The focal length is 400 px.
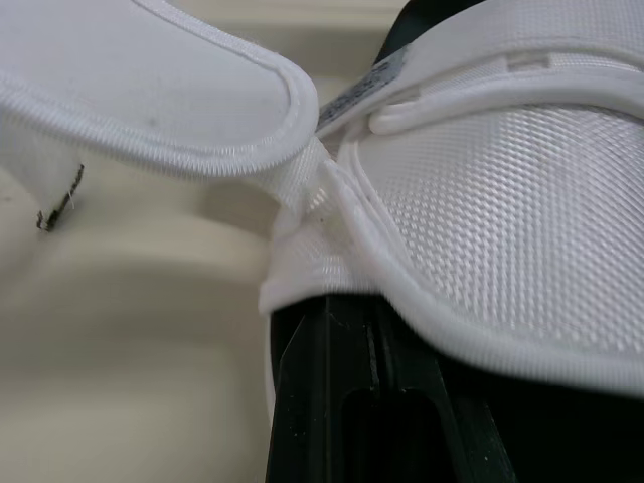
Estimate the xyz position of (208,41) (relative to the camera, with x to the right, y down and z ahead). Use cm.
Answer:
(-2.7, -4.7, 9.2)

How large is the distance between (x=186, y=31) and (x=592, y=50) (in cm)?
8.5

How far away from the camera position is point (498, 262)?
0.200 feet

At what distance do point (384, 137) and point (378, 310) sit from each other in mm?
41

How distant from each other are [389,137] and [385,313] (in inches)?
1.59

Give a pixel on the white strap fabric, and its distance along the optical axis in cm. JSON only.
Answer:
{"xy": [502, 231], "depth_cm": 6.3}

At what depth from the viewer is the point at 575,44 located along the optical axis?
2.89 inches

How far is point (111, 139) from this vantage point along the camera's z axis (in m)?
0.065

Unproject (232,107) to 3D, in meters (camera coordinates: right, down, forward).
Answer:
(-0.018, -0.028, 0.080)

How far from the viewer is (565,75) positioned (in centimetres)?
7.2

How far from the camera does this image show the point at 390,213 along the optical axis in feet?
0.229

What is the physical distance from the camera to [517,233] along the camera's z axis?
62mm

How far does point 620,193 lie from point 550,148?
0.013m

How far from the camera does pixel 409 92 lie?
84 mm

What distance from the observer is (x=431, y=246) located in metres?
0.063
